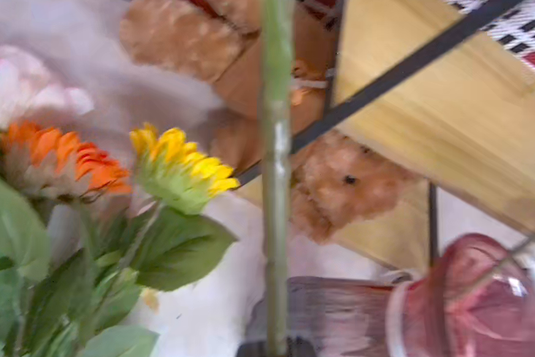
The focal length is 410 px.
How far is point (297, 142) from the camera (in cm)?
30.5
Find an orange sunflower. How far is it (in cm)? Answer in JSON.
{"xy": [56, 166], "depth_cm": 27.3}
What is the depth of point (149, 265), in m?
0.30
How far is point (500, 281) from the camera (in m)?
0.25
